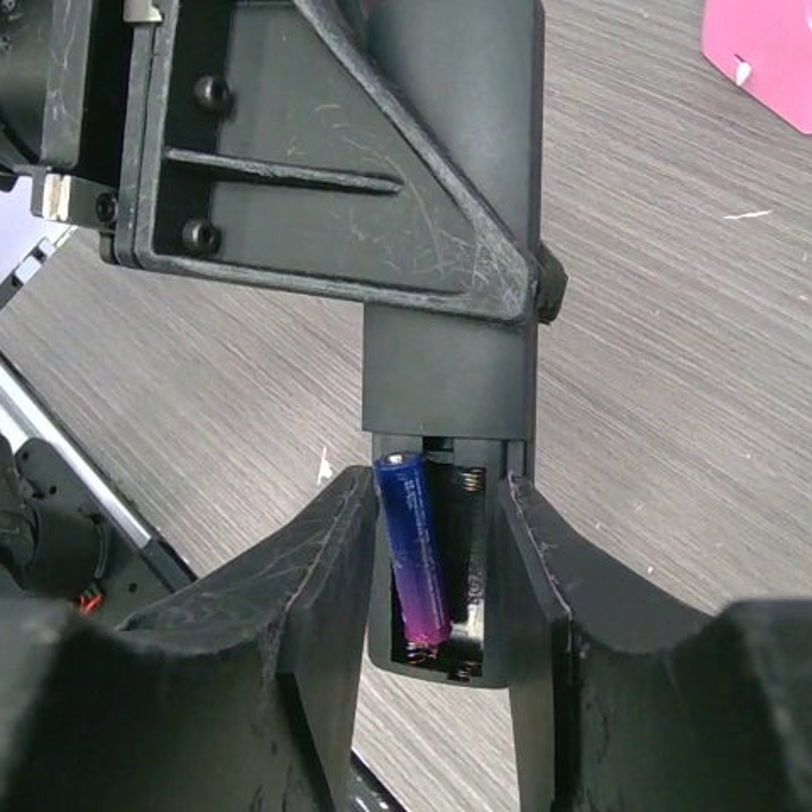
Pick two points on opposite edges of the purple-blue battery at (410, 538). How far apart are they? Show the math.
Physical span ≈ 4.3 cm
Opposite edges: (396, 455), (430, 648)
Apparent span = √((430 − 396)² + (648 − 455)²) = 196 px
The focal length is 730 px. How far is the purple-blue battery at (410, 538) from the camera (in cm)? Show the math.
Distance = focal length × physical span ÷ apparent span = 730 × 4.3 ÷ 196 = 16.0 cm
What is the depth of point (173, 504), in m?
0.469
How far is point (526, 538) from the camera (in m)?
0.105
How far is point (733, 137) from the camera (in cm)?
44.7
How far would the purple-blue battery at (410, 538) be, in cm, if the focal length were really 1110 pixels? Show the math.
Distance = focal length × physical span ÷ apparent span = 1110 × 4.3 ÷ 196 = 24.4 cm
